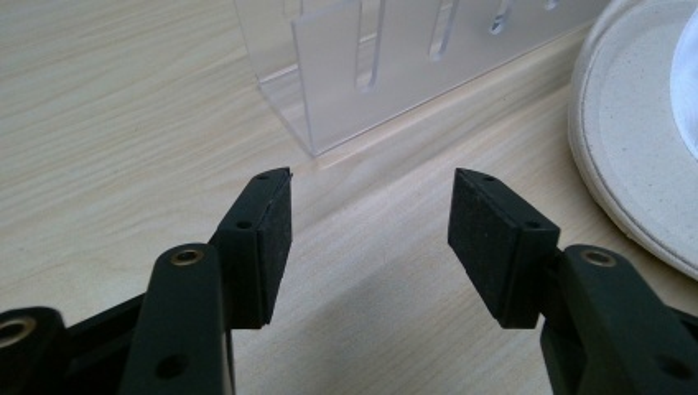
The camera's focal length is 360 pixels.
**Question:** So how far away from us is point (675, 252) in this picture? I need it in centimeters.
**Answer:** roughly 13.2 centimeters

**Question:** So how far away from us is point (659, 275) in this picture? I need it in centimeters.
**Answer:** roughly 13.9 centimeters

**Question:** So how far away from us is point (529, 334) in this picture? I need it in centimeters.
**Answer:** roughly 12.7 centimeters

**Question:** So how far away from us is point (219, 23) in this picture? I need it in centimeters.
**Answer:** roughly 23.7 centimeters

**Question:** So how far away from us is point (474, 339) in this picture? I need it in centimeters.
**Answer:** roughly 12.7 centimeters

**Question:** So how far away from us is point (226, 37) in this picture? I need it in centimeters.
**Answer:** roughly 23.0 centimeters

